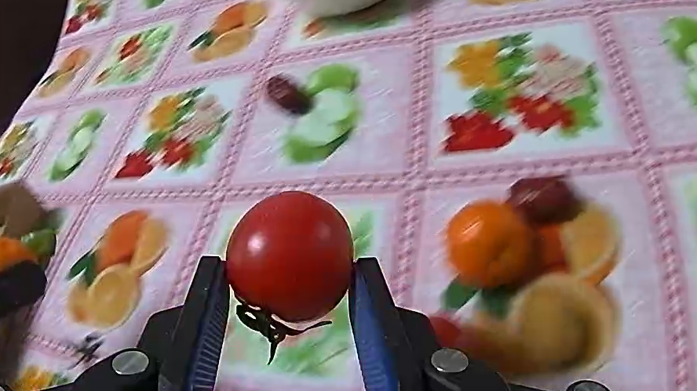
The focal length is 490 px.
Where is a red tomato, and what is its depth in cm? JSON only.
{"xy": [287, 263], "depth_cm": 10.6}
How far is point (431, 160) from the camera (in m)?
0.247
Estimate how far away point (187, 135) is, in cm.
35.4
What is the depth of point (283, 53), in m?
0.372
